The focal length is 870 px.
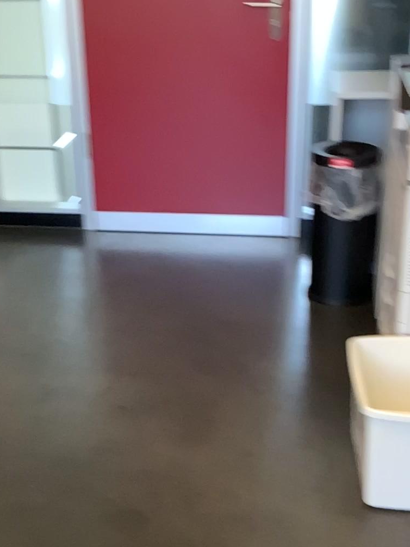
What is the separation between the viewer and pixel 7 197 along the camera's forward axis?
14.4ft

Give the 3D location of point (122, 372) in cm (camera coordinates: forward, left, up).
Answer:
(303, 29, -35)

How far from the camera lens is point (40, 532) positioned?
2.27 m

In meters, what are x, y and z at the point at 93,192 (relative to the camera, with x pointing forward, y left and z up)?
(4.23, 0.55, 0.39)

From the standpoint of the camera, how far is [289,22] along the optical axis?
12.4 feet

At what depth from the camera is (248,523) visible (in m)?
2.31

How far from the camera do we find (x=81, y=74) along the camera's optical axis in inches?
157

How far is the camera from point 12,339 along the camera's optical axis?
3242 millimetres

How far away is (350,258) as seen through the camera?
340cm

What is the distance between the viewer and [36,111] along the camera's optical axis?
4213mm

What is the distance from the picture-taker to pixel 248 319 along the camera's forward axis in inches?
134

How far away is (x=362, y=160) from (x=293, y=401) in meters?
1.01

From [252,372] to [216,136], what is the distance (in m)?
1.41

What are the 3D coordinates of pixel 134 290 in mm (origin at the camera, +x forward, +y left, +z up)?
(3650, 297, -74)
